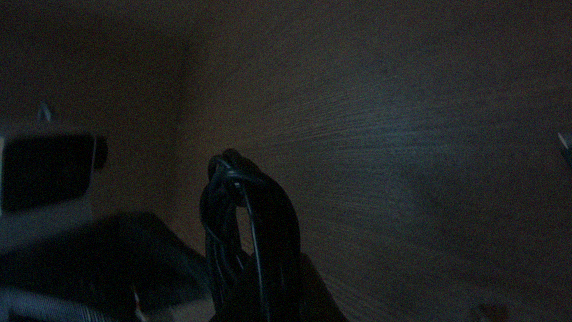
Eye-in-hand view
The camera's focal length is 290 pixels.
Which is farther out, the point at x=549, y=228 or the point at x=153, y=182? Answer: The point at x=153, y=182.
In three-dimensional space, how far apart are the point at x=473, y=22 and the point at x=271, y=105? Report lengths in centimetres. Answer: 24.5 cm.
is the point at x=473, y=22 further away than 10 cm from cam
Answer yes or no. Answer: Yes.
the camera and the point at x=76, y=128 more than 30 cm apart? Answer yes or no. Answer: No.
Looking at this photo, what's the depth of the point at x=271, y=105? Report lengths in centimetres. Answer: 37.9 cm.
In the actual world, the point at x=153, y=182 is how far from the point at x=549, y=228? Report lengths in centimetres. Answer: 89.9 cm.
